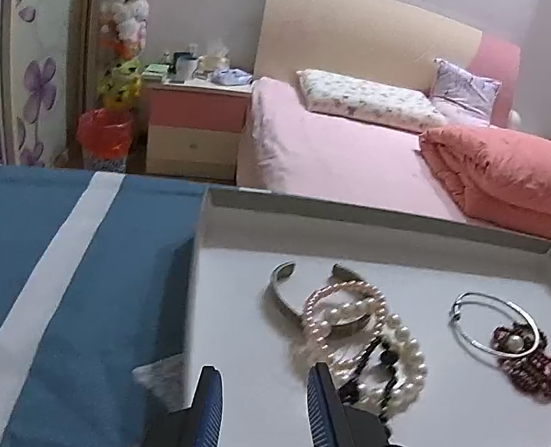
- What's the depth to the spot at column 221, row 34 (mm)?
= 1994
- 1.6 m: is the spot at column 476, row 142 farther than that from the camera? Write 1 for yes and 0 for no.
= 0
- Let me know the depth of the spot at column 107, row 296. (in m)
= 0.229
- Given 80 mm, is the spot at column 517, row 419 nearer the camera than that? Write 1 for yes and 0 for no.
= 0
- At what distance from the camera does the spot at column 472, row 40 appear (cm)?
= 202.0
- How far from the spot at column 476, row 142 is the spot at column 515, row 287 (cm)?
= 104.1
